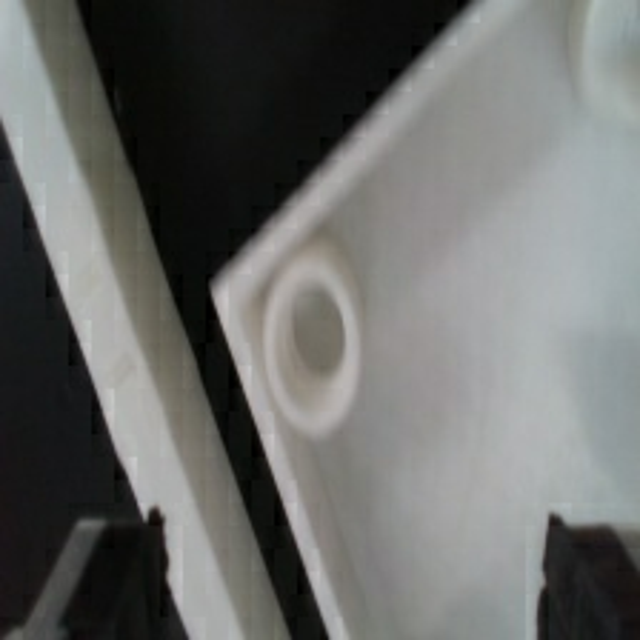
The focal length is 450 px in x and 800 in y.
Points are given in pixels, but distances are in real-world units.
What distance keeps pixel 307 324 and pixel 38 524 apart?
0.139 metres

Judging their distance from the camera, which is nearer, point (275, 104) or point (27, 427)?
point (275, 104)

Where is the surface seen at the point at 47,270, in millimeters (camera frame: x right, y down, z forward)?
(-116, -11, 189)

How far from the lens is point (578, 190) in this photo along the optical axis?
0.156m

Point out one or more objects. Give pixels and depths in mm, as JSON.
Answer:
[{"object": "slab", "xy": [472, 258], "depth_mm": 164}, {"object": "white bar", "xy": [115, 315], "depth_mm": 158}]

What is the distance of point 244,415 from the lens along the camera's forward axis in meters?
0.186

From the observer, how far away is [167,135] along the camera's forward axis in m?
0.175

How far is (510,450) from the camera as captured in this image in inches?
6.76

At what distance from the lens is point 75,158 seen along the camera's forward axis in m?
0.152

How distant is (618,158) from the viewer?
0.153 m

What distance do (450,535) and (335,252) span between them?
0.262ft

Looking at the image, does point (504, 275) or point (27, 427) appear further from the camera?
point (27, 427)

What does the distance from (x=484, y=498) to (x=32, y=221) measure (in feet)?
0.634

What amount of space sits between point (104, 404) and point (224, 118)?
0.241ft

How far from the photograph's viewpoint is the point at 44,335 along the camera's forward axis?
0.636 ft

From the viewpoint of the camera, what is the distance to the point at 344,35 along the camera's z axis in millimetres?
162

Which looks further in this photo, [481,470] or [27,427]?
[27,427]

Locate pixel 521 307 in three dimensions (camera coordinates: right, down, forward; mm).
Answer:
(71, -2, 164)
